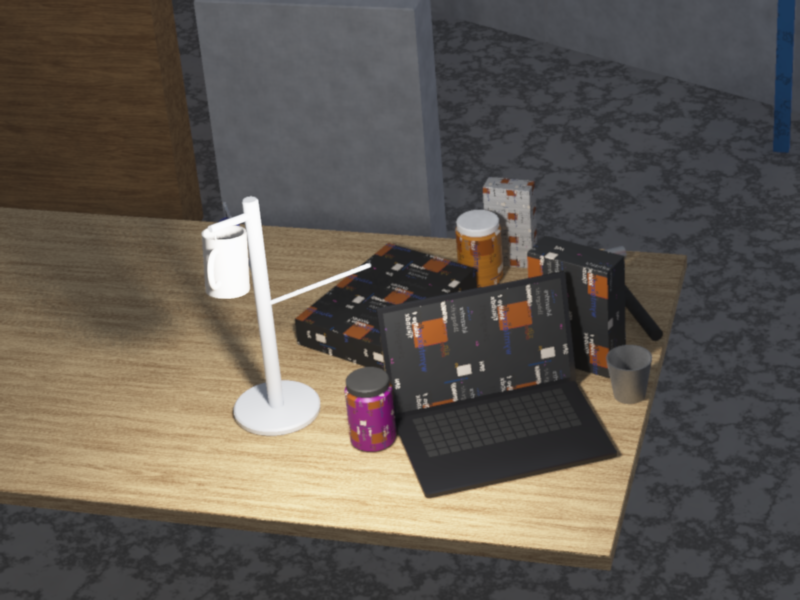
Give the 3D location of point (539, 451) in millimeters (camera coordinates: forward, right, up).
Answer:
(3219, 228, -248)

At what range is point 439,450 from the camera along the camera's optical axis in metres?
3.239

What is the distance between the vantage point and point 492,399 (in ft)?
10.994

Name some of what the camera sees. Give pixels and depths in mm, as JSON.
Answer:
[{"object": "mug", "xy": [226, 262], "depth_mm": 3141}]

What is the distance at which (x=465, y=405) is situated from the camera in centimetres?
334.2

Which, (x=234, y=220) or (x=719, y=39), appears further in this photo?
(x=719, y=39)

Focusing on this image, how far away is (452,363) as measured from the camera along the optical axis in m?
3.316

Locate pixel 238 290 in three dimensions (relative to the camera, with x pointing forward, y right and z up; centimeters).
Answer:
(316.7, -26.0, 1.5)

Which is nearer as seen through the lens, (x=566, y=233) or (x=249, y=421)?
(x=249, y=421)

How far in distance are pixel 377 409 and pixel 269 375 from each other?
0.730 feet

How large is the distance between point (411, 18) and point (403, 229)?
594mm

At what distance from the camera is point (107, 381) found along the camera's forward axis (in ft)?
11.495

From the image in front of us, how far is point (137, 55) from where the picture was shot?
5.343 metres

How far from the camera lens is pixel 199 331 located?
142.48 inches

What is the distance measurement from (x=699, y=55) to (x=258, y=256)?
3289 millimetres

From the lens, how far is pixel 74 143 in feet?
18.224

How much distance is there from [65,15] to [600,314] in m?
2.484

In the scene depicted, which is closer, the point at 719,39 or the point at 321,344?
the point at 321,344
